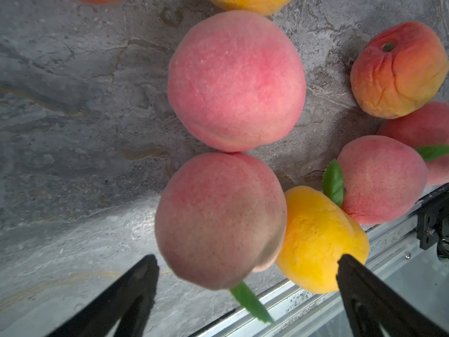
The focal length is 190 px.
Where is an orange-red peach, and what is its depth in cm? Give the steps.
Position in the image: (402, 65)
Edge pixels: (378, 33), (418, 108)
Size in the image = sqrt((418 - 378)^2 + (108 - 33)^2) = 85 px
True size: about 6.9 cm
Distance from the camera = focal length * true size / size in the image = 190 * 6.9 / 85 = 15.4 cm
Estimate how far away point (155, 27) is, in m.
0.127
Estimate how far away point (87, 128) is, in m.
0.123
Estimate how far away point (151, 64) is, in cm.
13.0
